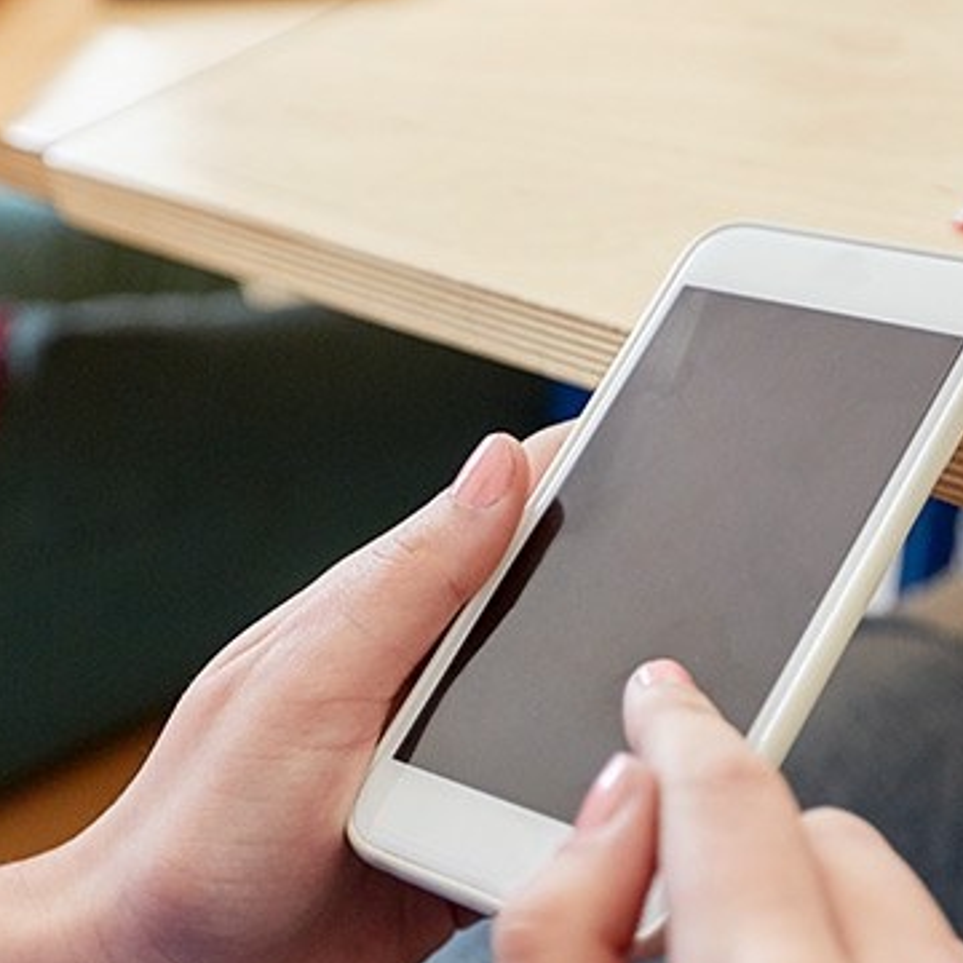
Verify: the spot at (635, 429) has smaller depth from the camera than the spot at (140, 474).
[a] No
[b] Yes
b
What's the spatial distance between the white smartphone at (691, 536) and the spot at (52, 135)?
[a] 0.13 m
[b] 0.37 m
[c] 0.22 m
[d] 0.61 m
c
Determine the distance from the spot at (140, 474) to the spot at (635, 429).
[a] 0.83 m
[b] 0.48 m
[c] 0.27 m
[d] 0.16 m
c
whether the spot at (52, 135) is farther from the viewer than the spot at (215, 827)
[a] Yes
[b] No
a
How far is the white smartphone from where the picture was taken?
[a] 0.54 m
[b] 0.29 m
a
